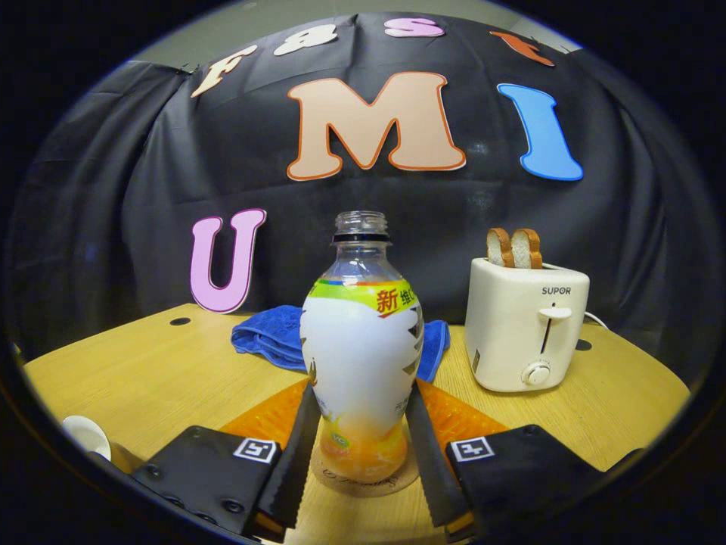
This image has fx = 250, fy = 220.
| estimated depth of the spot at (284,431) | 8 centimeters |
| the spot at (290,312) depth value | 48 centimeters |
| the spot at (234,353) observed depth | 35 centimeters |
